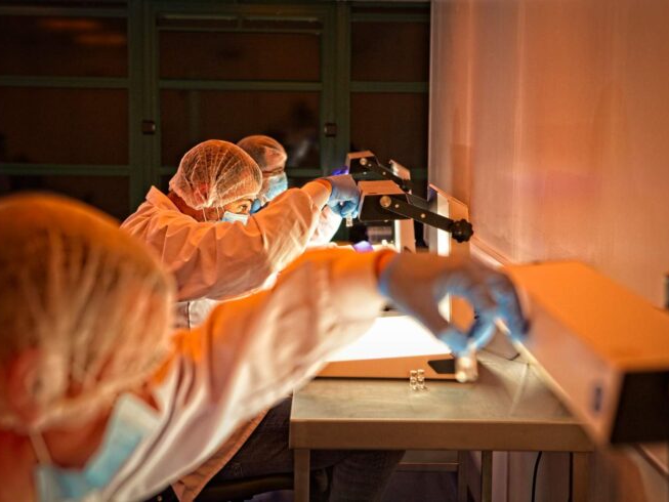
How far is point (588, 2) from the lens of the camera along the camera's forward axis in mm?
1740

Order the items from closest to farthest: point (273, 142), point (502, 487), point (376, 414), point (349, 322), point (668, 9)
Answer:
point (349, 322), point (668, 9), point (376, 414), point (502, 487), point (273, 142)

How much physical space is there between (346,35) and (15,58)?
1.77 metres

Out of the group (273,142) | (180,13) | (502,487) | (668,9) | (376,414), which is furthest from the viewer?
(180,13)

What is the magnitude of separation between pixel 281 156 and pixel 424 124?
1609 millimetres

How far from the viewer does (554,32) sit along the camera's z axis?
1976mm

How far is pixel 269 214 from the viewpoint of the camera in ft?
7.15

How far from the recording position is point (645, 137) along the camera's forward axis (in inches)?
56.3

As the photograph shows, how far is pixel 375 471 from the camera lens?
2030 mm

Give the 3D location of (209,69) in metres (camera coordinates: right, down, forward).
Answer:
(-0.68, -0.98, 4.65)

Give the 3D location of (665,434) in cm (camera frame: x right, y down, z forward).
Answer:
(26, 15, 68)

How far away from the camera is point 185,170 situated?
8.08 feet

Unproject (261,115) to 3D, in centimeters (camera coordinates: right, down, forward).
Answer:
(-40, -75, 474)

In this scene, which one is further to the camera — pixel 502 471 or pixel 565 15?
pixel 502 471

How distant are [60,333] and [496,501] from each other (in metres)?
2.19

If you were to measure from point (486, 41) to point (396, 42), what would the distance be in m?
1.99

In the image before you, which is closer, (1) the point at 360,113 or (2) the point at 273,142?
(2) the point at 273,142

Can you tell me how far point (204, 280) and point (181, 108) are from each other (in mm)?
2682

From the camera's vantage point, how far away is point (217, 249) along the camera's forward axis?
2.17 m

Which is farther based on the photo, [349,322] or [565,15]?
[565,15]

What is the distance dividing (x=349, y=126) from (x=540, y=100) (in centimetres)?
264

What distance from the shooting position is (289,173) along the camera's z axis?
4.69 meters

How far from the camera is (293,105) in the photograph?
4.71 meters
